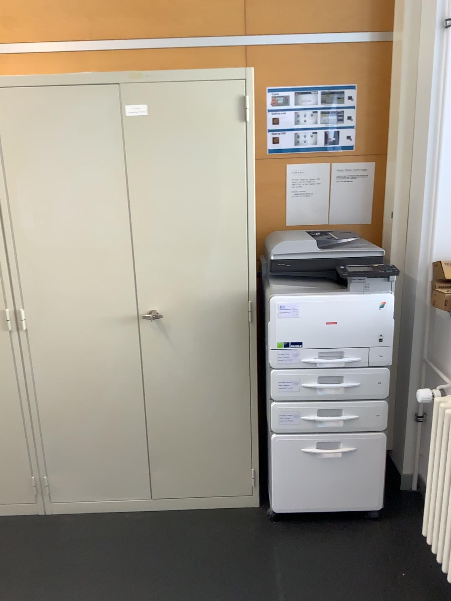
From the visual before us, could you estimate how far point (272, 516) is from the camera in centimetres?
225

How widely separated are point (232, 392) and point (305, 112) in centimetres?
135

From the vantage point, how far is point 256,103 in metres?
2.36

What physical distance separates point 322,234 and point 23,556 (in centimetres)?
187

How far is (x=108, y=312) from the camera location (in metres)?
2.09

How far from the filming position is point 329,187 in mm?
2461

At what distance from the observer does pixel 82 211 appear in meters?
1.98

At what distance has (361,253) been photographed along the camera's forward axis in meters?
2.05

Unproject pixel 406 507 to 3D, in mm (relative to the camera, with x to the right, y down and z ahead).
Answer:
(846, 993, 2324)

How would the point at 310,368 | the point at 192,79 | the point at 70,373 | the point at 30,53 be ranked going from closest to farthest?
the point at 192,79
the point at 310,368
the point at 70,373
the point at 30,53

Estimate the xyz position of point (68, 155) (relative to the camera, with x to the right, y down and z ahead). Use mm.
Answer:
(-601, -534, 1918)

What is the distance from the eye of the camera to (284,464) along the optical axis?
212cm

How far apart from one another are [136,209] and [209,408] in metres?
0.91

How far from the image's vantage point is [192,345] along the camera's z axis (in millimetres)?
2129

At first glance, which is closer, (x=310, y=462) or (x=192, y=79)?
(x=192, y=79)

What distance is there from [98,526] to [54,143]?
1.65m

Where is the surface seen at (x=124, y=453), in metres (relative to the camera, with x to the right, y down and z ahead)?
(-0.45, 0.72, 2.26)

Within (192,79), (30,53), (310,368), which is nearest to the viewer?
(192,79)

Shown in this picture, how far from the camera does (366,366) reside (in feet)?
6.64

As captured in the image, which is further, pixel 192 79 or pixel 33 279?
pixel 33 279

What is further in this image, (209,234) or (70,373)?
(70,373)

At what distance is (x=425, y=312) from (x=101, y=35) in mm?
1927

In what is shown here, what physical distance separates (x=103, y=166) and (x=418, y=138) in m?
1.30
